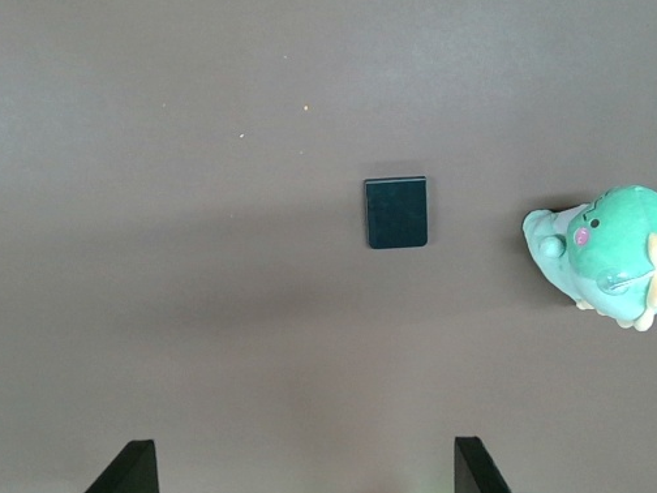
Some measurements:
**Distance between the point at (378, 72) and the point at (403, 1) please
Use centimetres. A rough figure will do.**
8 centimetres

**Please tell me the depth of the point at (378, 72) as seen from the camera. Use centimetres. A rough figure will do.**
57 centimetres

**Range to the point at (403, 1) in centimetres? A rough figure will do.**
56 centimetres

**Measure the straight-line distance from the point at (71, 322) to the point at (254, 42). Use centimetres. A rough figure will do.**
44 centimetres

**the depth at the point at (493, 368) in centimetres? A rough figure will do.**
65 centimetres

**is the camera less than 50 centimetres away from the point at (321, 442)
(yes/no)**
no

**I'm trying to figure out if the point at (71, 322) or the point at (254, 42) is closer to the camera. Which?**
the point at (254, 42)

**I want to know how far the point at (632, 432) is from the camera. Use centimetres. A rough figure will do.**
65 centimetres

